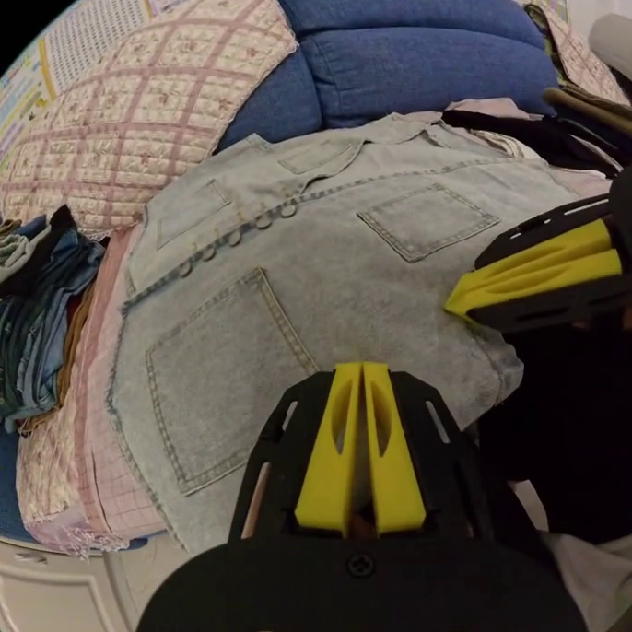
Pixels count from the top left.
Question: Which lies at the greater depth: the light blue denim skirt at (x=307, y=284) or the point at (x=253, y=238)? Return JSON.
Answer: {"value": "point at (x=253, y=238)"}

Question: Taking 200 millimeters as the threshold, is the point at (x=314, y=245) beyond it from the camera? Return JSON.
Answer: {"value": true}

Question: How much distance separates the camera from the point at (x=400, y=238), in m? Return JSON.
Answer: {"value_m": 0.352}

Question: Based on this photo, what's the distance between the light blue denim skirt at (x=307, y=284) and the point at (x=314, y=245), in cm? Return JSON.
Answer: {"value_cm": 8.0}

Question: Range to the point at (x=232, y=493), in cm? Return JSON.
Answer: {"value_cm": 21.8}

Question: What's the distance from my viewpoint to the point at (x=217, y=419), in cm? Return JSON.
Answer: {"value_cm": 27.0}

